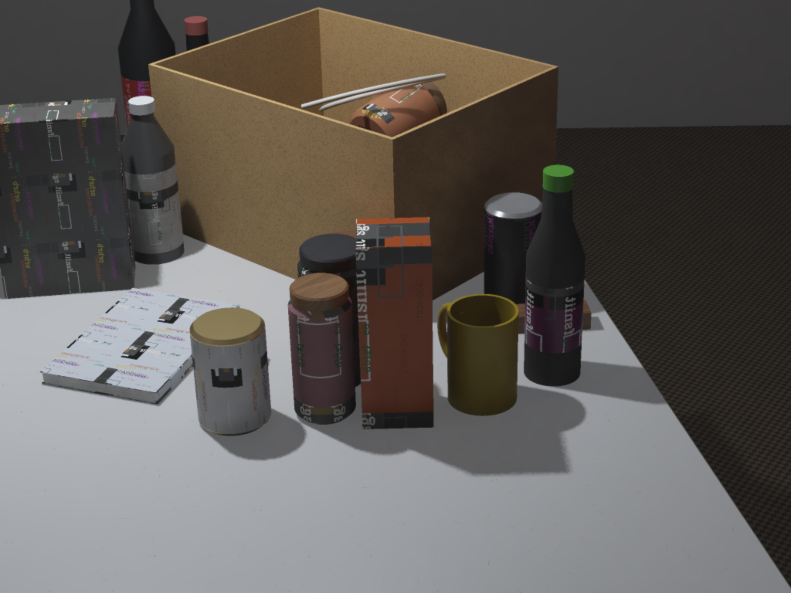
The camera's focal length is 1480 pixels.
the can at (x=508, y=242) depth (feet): 5.4
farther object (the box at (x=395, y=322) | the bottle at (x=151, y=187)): bottle
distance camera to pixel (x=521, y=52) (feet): 14.5
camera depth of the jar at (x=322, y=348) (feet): 4.7
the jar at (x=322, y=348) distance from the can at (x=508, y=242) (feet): 1.0
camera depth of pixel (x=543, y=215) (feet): 4.8
